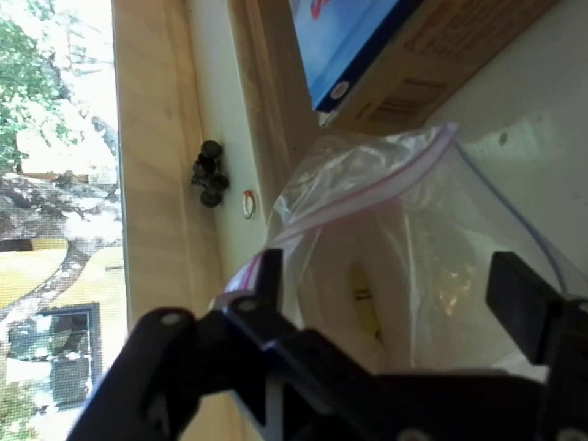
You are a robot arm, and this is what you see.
Estimate how far from the lens the spot at pixel (291,150) is.
266 mm
How far away from the viewer does the spot at pixel (493,131) sit?
193 mm
Compared with the spot at pixel (440,48), is the spot at pixel (279,343) farther from the camera? Write 1 for yes and 0 for no.
0
The spot at pixel (572,271) — depth?
163 mm
What's the depth of the spot at pixel (301,355) in this frame?
91 mm
